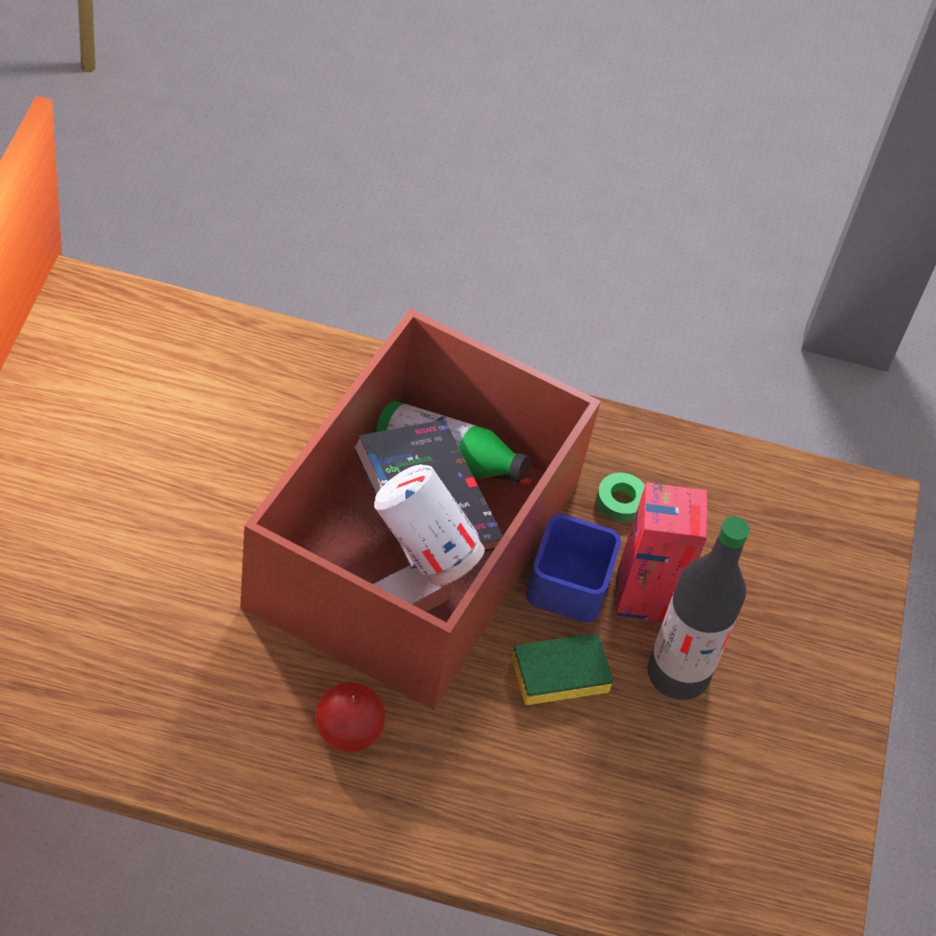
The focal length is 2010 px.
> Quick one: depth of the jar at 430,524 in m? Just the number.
2.22
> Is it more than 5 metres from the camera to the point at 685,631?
nope
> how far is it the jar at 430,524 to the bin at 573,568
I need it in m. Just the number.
0.29
